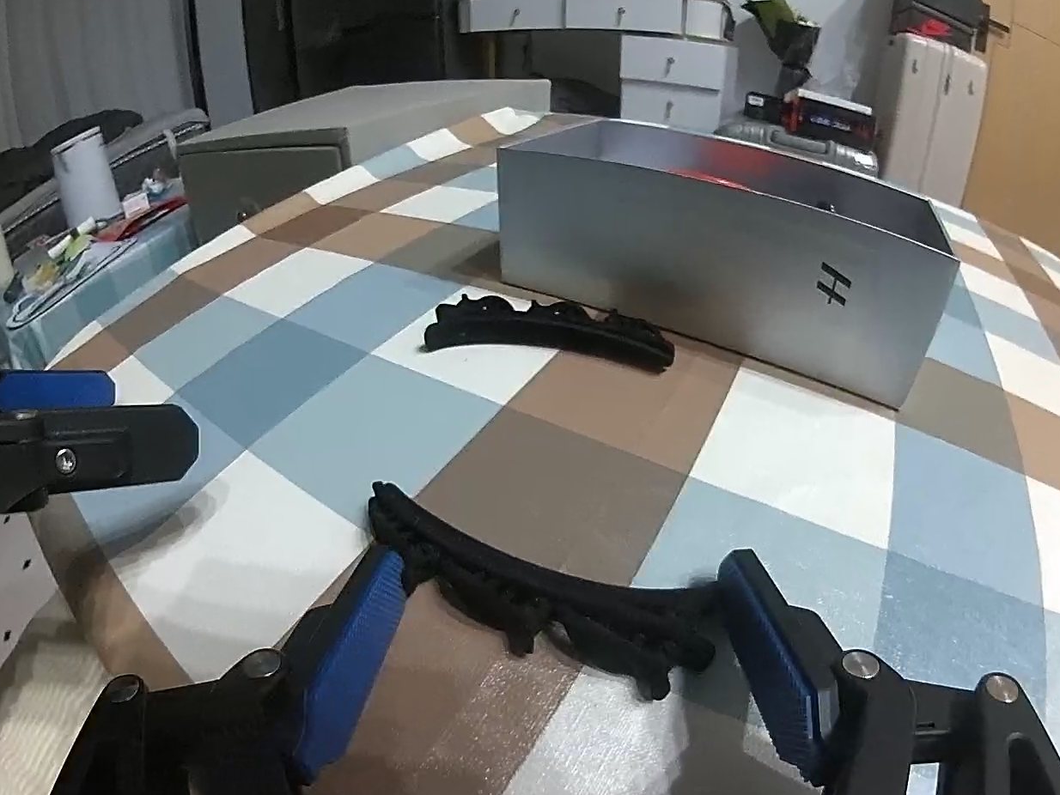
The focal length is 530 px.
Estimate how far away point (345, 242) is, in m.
0.28
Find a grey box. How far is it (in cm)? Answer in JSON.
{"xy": [790, 261], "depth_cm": 16.6}
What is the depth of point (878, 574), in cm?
12.2
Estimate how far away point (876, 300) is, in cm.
15.7
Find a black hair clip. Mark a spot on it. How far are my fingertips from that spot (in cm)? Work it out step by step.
Where the fingertips would meet: pixel (568, 562), depth: about 12.9 cm
Black hair clip: pixel (490, 319), depth: about 19.6 cm
Forward = object depth - fingertip depth = 19.6 - 12.9 = 6.7 cm
Right of the fingertips: about -2.9 cm
Down from the fingertips: about -7.3 cm
Straight-line distance = sqrt(forward^2 + right^2 + down^2) = sqrt(6.7^2 + (-2.9)^2 + (-7.3)^2) = 10.3 cm
